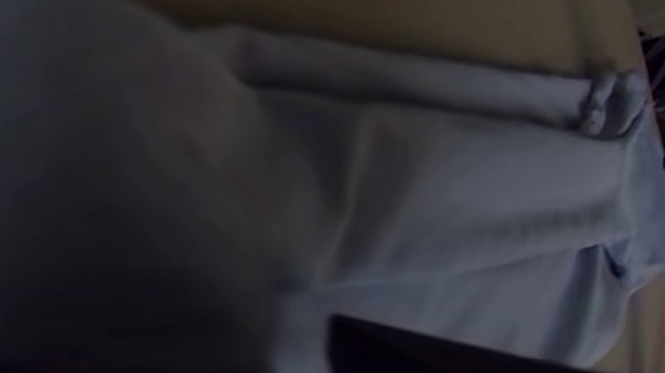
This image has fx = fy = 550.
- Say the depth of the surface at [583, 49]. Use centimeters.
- 41.2 centimeters
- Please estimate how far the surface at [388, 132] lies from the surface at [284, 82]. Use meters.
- 0.037 meters
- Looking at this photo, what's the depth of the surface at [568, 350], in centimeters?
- 26.2 centimeters
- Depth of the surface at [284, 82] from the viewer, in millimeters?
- 138 millimeters
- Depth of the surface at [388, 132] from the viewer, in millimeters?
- 159 millimeters
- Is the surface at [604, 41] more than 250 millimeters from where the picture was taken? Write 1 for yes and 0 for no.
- 1
